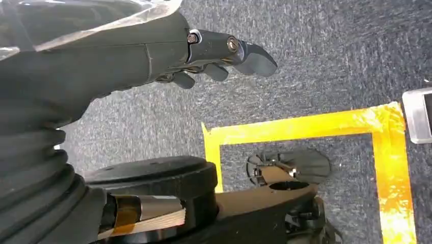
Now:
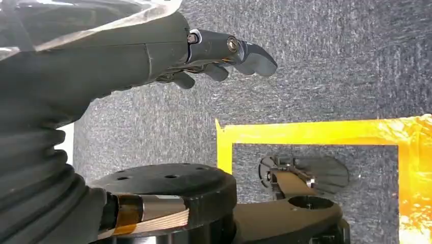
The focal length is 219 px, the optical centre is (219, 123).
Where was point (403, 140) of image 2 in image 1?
[375, 127]
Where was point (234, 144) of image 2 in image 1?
[221, 146]
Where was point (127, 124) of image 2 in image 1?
[114, 136]
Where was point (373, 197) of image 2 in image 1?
[354, 184]
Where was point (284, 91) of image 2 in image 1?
[264, 91]
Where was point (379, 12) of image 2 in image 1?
[343, 12]
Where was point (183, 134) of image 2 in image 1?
[171, 141]
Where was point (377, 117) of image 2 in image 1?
[351, 108]
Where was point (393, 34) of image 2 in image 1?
[357, 31]
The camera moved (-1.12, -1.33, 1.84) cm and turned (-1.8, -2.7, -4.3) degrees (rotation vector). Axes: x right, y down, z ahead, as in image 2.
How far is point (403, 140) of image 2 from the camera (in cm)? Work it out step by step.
Same point in image 1: (375, 127)
Lens distortion: small
Without the rotation = (375, 127) rotated by (1.8, 2.7, 4.3) degrees = (390, 133)
Shift in x = 390 - 403 = -13 px
Pixels from centre = 390 - 219 = 171 px
Depth = (focal length × move right - pixels from centre × move ahead) / shift = (219 × (-1.12) - 171 × 1.84) / (-13) = (-245.28 - 314.64) / (-13) = -559.92 / (-13) = 43.1 cm
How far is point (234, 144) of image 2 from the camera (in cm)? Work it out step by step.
Same point in image 1: (221, 146)
Lens distortion: small
Without the rotation = (221, 146) rotated by (1.8, 2.7, 4.3) degrees = (230, 140)
Shift in x = 230 - 234 = -4 px, too small to triangulate
Estimated depth ≈ 65.2 cm
